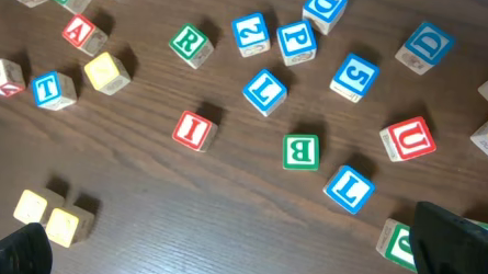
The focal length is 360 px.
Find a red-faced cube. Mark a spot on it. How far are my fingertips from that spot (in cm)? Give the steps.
Where the fingertips would meet: pixel (217, 243), depth ≈ 9.5 cm
Red-faced cube: pixel (408, 140), depth ≈ 29.6 cm
Ahead = object depth − fingertip depth = 29.6 − 9.5 = 20.1 cm
Right of the fingertips ≈ 15.9 cm
Down from the fingertips ≈ -1.2 cm
Distance = √(ahead² + right² + down²) = √(20.1² + 15.9² + (-1.2)²) = 25.7 cm
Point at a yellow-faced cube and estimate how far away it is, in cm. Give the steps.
Pixel: (108, 76)
Edges: (96, 58), (117, 90)
Span in pixels = √((117 − 96)² + (90 − 58)²) = 38 px
Real span ≈ 3.9 cm
Distance = focal length × real span ÷ span in pixels = 360 × 3.9 ÷ 38 = 36.9 cm
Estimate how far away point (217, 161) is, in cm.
35.5
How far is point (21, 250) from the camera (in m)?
0.084
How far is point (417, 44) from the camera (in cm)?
30.6
